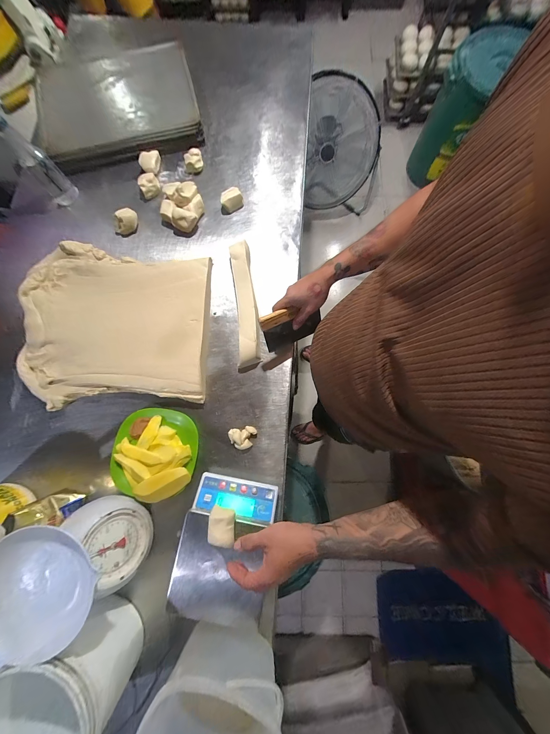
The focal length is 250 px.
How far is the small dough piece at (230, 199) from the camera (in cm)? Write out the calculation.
Opposite edges: (232, 187), (232, 214)
Actual size ~ 7.6 cm
Size in the image = 214 - 187 = 27 px
Depth = focal length * actual size / size in the image = 250 * 7.6 / 27 = 70.4 cm
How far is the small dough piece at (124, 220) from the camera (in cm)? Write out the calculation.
Opposite edges: (125, 207), (125, 237)
Actual size ~ 8.1 cm
Size in the image = 237 - 207 = 30 px
Depth = focal length * actual size / size in the image = 250 * 8.1 / 30 = 67.5 cm
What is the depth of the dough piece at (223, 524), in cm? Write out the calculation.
Opposite edges: (221, 507), (221, 548)
Actual size ~ 7.6 cm
Size in the image = 548 - 507 = 41 px
Depth = focal length * actual size / size in the image = 250 * 7.6 / 41 = 46.3 cm
